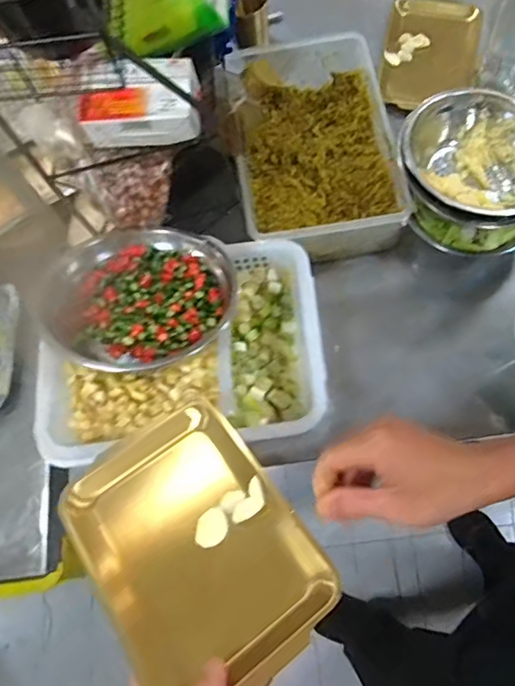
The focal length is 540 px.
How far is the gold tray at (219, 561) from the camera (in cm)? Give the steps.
Edges: (109, 449), (275, 676)
Actual span ≈ 21.1 cm
Span in the image = √((275 − 109)² + (676 − 449)²) = 281 px
Distance = focal length × actual span / span in the image = 540 × 21.1 / 281 = 40.5 cm
